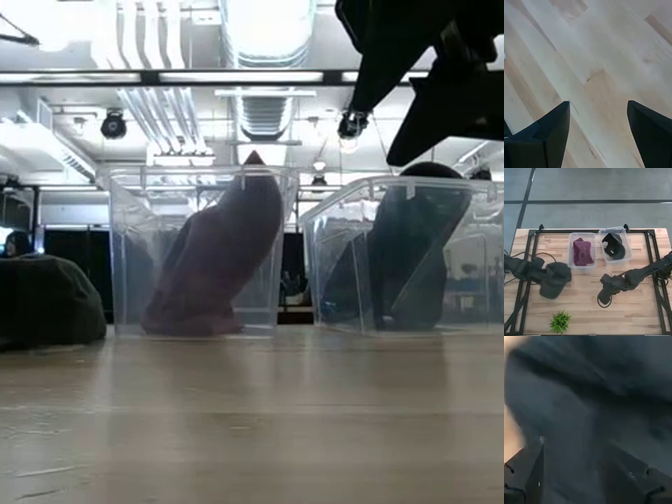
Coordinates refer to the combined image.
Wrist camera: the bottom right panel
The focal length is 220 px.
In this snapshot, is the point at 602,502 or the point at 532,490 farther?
the point at 602,502

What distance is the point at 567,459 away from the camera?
22.1 cm

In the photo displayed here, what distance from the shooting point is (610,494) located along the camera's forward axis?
0.298 feet

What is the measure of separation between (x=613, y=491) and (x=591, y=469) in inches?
5.61

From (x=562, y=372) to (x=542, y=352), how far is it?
28mm

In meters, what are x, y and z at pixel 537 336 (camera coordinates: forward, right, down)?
(0.211, -0.050, -0.084)

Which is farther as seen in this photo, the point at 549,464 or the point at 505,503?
the point at 549,464

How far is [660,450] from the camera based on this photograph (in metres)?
0.250

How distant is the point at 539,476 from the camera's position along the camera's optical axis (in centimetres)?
8.3

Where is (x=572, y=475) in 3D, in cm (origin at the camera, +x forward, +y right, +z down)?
(22.1, -1.6, 5.5)

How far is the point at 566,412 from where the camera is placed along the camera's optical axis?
0.225m

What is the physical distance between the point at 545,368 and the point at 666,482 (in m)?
0.176

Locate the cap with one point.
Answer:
(626,373)

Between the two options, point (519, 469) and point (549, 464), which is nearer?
point (519, 469)

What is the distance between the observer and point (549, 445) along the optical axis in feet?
0.714

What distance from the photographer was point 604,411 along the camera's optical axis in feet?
0.785

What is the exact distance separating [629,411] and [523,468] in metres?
0.187

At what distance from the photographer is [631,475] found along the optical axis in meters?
0.074
